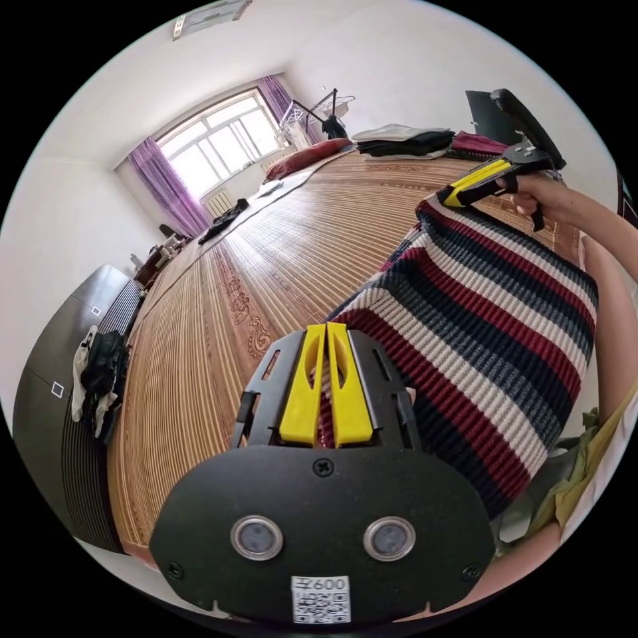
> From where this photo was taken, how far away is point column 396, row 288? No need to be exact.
Approximately 25 cm
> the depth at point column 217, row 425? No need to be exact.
Approximately 29 cm
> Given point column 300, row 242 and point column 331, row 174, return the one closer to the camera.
Point column 300, row 242
